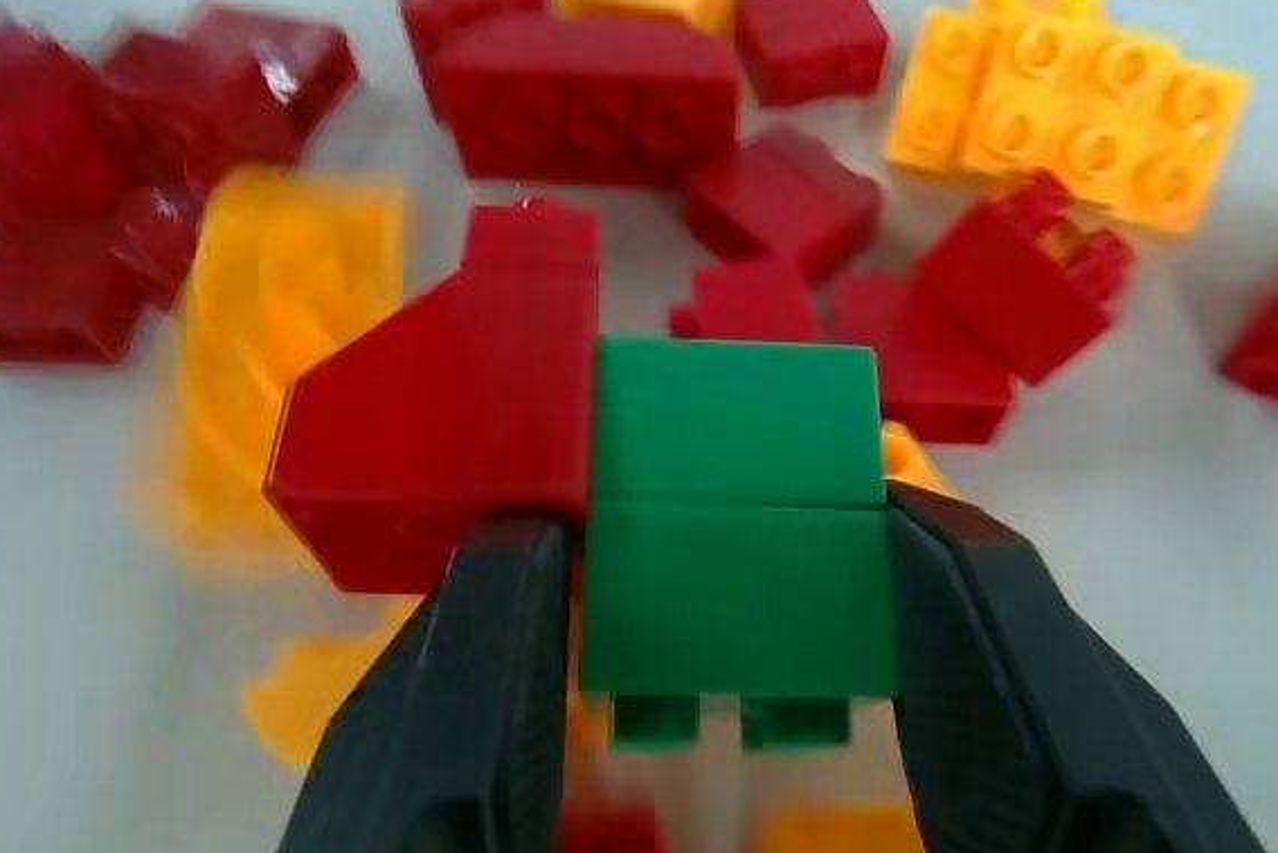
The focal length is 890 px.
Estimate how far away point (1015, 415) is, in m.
0.169
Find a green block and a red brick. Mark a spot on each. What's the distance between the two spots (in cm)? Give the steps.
Green block: pixel (739, 543), depth ≈ 9.3 cm
Red brick: pixel (433, 440), depth ≈ 9.1 cm
Gap in the image plane ≈ 3.3 cm
Depth gap = 9.3 - 9.1 = 0.2 cm
Distance = sqrt(gap in the image plane^2 + depth gap^2) = sqrt(3.3^2 + 0.2^2) = 3.3 cm
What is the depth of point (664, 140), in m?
0.186
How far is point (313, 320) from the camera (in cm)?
14.0
